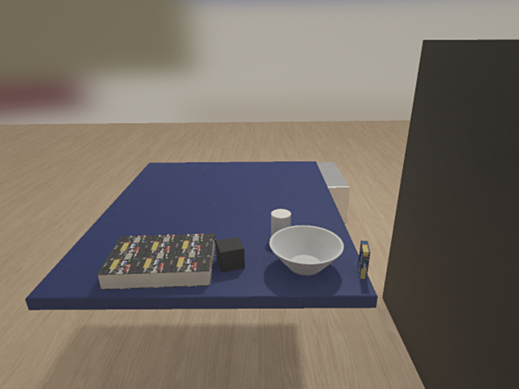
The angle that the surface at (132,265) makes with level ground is 0°.
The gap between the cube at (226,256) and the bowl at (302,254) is 5 cm.
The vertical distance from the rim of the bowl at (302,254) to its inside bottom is 5 cm.
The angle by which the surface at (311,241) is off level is 53°.
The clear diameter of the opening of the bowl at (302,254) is 14 cm.
